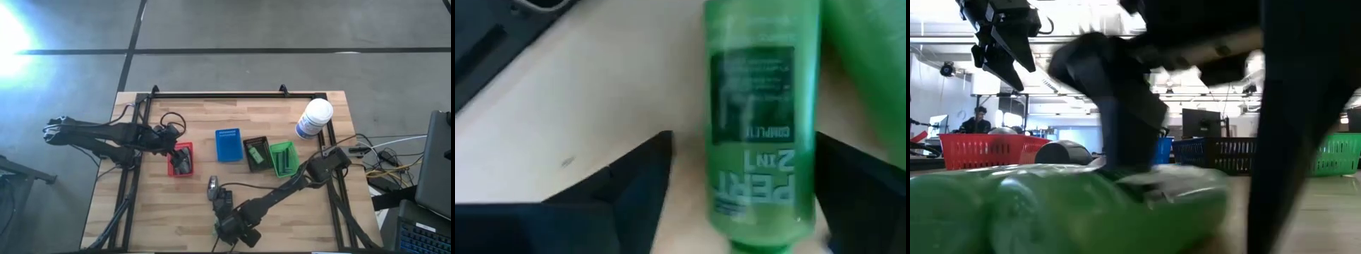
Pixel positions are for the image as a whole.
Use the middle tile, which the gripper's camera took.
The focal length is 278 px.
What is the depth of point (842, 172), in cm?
7.9
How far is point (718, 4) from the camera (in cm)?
8.2
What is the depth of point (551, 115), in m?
0.10
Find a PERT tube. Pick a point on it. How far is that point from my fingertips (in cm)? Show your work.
Where the fingertips would meet: at (745, 148), depth ≈ 10.9 cm
PERT tube: at (808, 159), depth ≈ 8.4 cm
Ahead = object depth − fingertip depth = 8.4 − 10.9 = -2.5 cm
Right of the fingertips ≈ 1.7 cm
Down from the fingertips ≈ -0.1 cm
Distance = √(ahead² + right² + down²) = √((-2.5)² + 1.7² + (-0.1)²) = 3.0 cm
